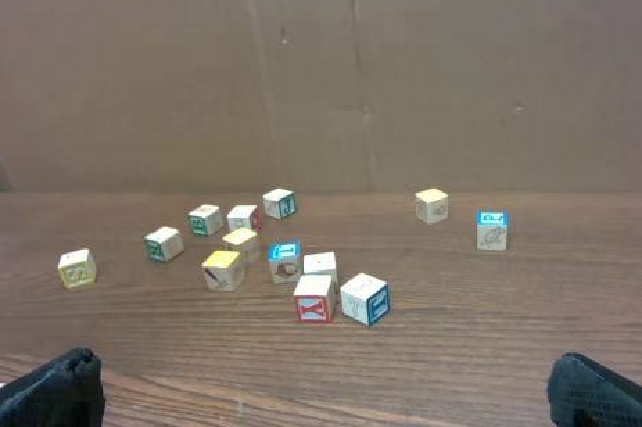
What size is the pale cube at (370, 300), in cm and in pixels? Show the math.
Actual size ≈ 4.7 cm
Opposite edges: (342, 287), (389, 310)
Size in the image = √((389 − 342)² + (310 − 287)²) = 52 px
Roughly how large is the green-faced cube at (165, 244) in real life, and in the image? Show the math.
Actual size ≈ 4.3 cm
Opposite edges: (147, 250), (181, 239)
Size in the image = √((181 − 147)² + (250 − 239)²) = 36 px
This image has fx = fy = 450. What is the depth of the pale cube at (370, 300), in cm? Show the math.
Distance = focal length × actual size ÷ size in the image = 450 × 4.7 ÷ 52 = 40.7 cm
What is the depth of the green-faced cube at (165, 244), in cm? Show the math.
Distance = focal length × actual size ÷ size in the image = 450 × 4.3 ÷ 36 = 53.8 cm
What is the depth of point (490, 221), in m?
0.468
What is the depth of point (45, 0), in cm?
69.4
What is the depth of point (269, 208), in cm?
60.7
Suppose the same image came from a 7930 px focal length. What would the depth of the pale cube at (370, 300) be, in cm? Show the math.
Distance = focal length × actual size ÷ size in the image = 7930 × 4.7 ÷ 52 = 716.8 cm
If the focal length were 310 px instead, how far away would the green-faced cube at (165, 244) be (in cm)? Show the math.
Distance = focal length × actual size ÷ size in the image = 310 × 4.3 ÷ 36 = 37.0 cm
